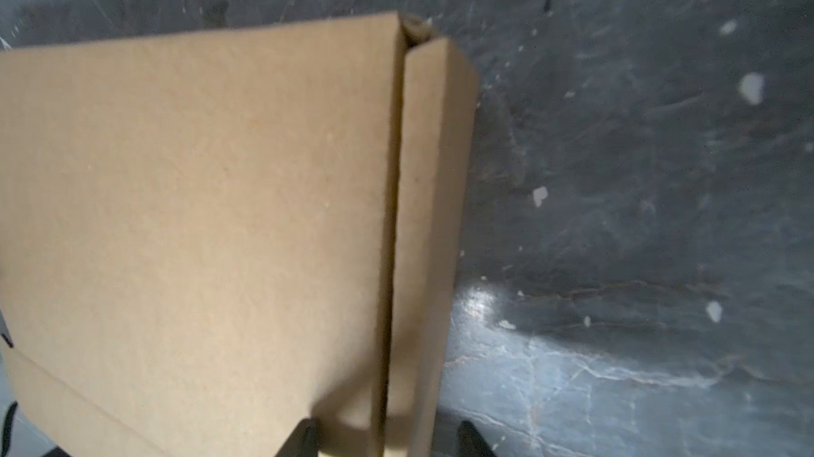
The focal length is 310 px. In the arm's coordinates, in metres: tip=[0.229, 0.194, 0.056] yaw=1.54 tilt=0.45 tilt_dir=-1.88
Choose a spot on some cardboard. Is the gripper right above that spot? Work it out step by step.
Cardboard: pixel (189, 203)
Where the gripper would land: (392, 434)
Offset right in the picture ≈ -0.066 m
Offset up in the picture ≈ 0.063 m
Picture right, in the arm's axes = (cos(yaw), sin(yaw)) = (cos(1.54), sin(1.54)) = (0.031, 1.000)
Picture up, in the arm's axes = (-sin(yaw), cos(yaw)) = (-1.000, 0.031)
Move = offset right × picture right + offset up × picture up = -0.066 × (0.031, 1.000) + 0.063 × (-1.000, 0.031) = (-0.065, -0.064) m
Target = tip + move = (0.229, 0.194) + (-0.065, -0.064) = (0.164, 0.130) m
Distance to move = √((-0.065)² + (-0.064)²) = 0.091 m
Lined up (within 0.02 m)? 0.091 ≥ 0.02, so no
